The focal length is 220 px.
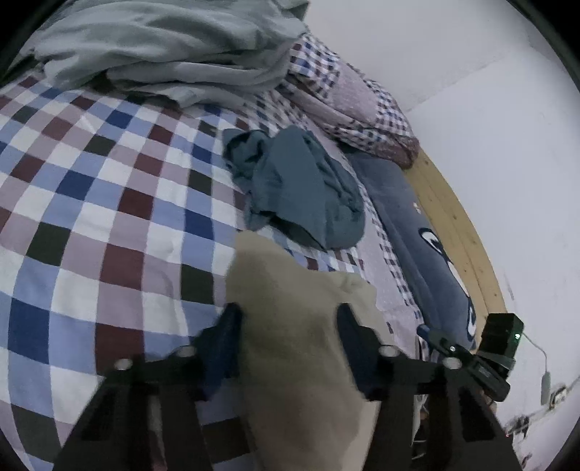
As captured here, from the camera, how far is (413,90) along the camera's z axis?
3.291 feet

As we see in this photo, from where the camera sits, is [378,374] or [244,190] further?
[244,190]

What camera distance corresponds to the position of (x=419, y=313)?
1.810 ft

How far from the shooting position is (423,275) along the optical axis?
0.62 metres

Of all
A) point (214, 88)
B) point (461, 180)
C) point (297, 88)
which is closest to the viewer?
point (214, 88)

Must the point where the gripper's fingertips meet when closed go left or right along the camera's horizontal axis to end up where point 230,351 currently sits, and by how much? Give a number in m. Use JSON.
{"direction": "left", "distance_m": 0.027}

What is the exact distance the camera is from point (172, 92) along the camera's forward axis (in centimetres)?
17.4

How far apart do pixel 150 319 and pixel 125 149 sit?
0.14 m

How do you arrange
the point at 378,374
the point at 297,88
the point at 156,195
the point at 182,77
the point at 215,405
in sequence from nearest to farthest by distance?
the point at 378,374, the point at 215,405, the point at 156,195, the point at 182,77, the point at 297,88

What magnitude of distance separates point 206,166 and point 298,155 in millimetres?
91

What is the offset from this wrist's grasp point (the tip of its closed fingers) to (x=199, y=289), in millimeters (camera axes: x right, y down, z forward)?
(-55, -10, 6)

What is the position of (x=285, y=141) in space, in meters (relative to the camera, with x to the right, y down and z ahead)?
(0.000, -0.111, 0.206)

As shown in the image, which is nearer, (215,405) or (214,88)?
(215,405)

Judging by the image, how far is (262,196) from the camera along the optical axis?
0.666 feet

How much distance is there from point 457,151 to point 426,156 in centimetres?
22.6

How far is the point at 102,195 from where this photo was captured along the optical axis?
0.350 ft

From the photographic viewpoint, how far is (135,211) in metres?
0.12

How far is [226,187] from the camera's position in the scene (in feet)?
0.68

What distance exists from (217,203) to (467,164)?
1370 mm

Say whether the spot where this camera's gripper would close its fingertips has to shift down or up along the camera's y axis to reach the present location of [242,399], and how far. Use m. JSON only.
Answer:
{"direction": "down", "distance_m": 0.054}

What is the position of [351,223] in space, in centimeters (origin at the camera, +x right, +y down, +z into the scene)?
(11.5, -4.9, 37.8)

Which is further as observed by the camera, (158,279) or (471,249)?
(471,249)

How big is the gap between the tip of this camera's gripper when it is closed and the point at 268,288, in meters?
0.02

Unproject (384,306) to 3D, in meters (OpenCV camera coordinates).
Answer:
(0.189, 0.104, 0.386)

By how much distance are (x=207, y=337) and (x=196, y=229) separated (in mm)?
92

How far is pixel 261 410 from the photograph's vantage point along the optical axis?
10.6cm

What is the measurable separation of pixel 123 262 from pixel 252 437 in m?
0.13
